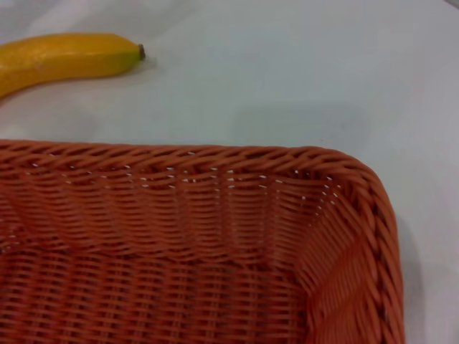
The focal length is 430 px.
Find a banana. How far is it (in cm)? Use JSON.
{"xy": [57, 57], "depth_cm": 36.4}
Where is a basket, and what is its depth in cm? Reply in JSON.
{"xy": [216, 153], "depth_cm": 22.8}
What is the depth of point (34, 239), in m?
0.294
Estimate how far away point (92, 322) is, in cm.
27.8
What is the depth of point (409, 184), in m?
0.321
